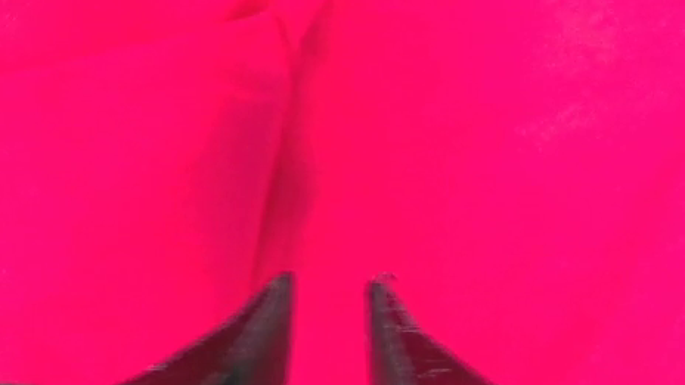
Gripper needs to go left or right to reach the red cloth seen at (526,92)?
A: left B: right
B
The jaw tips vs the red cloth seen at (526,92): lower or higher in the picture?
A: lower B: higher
A
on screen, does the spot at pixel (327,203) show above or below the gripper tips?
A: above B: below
A
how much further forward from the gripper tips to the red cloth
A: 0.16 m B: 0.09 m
B
